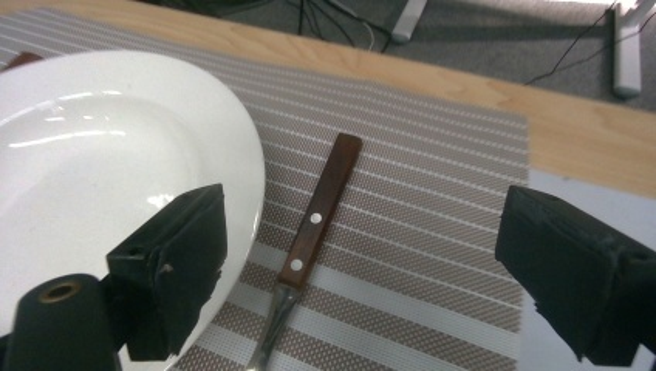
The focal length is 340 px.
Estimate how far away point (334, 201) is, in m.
0.188
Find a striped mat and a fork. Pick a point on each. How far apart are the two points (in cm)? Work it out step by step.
Striped mat: at (433, 255), depth ~ 17.7 cm
Fork: at (310, 232), depth ~ 17.6 cm
Gap across the image ~ 6.6 cm
Depth gap = 17.7 - 17.6 = 0.1 cm
Total distance = sqrt(gap across the image**2 + depth gap**2) = sqrt(6.6**2 + 0.1**2) = 6.6 cm
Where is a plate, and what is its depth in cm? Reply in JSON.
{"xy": [93, 163], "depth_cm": 20.3}
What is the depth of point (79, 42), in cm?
27.9
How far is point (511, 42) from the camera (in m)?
1.219
